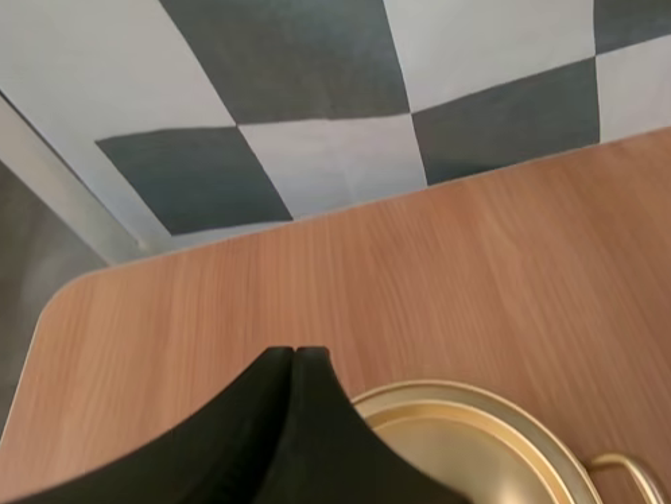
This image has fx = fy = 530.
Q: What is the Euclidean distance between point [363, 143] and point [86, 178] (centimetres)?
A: about 29.0 cm
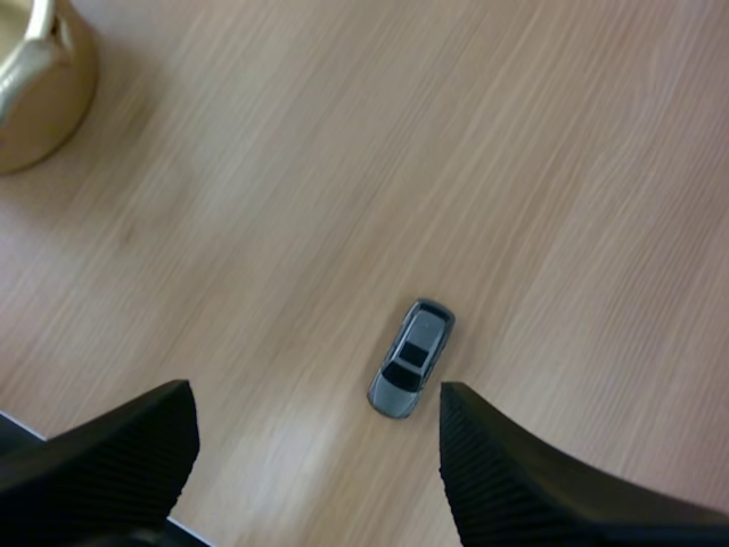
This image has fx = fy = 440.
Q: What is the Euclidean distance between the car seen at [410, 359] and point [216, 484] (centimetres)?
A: about 13.4 cm
